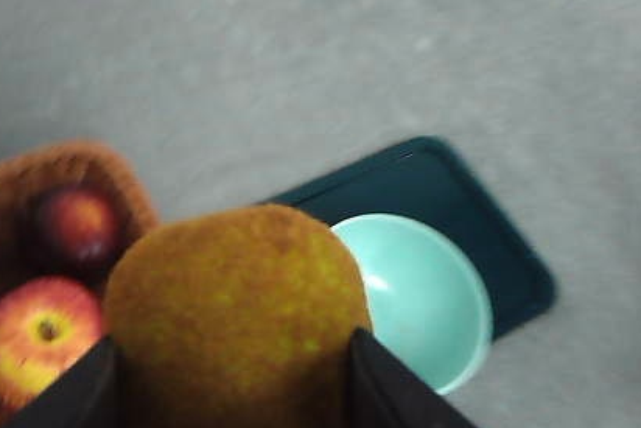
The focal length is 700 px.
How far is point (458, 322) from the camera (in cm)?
45.9
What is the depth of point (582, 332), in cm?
52.0
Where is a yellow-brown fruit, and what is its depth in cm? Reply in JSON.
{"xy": [237, 355], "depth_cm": 10.9}
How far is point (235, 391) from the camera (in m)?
0.108
